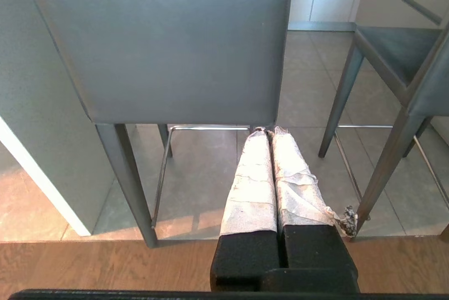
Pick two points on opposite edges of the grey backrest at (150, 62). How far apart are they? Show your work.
True span: about 35.4 cm
Edges: (64, 62), (282, 62)
Span in pixels = 282 - 64 = 218 px
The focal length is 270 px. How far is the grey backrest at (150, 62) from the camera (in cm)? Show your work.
Distance = focal length * true span / span in pixels = 270 * 35.4 / 218 = 43.8 cm
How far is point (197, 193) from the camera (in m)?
1.056
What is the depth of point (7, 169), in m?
1.109
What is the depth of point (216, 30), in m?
0.394
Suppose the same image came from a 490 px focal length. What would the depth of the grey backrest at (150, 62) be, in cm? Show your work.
Distance = focal length * true span / span in pixels = 490 * 35.4 / 218 = 79.6 cm
